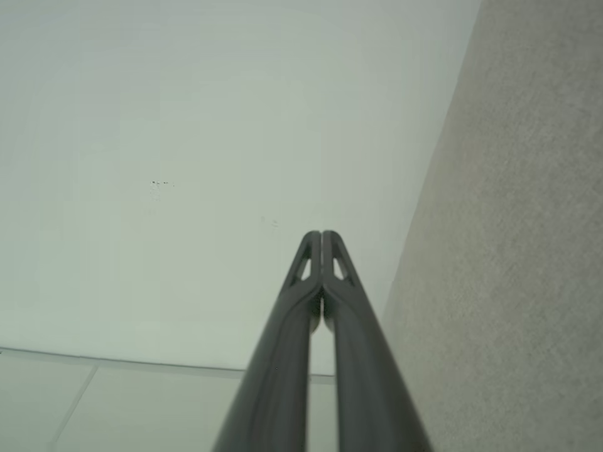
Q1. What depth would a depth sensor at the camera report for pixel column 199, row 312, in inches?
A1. 35.8 inches

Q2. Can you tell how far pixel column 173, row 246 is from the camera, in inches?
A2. 30.8 inches

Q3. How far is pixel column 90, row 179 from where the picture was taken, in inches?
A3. 27.3 inches

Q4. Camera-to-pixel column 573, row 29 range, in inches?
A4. 6.0 inches

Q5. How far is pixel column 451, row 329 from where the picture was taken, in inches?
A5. 10.9 inches

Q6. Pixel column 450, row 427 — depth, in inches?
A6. 10.5 inches

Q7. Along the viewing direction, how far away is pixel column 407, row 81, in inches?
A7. 20.3 inches

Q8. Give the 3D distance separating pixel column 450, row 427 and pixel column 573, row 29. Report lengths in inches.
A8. 12.4 inches

